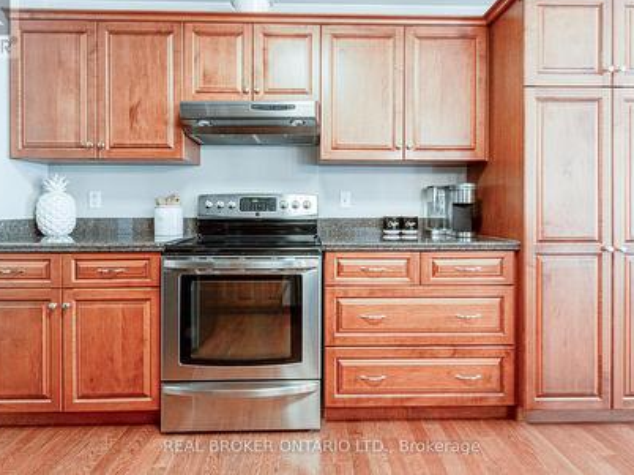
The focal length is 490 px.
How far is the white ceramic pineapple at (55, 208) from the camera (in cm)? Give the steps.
Opposite edges: (55, 173), (55, 241)
True span ≈ 39.6 cm
Apparent span = 241 - 173 = 68 px
Distance from the camera = focal length * true span / apparent span = 490 * 39.6 / 68 = 285.4 cm
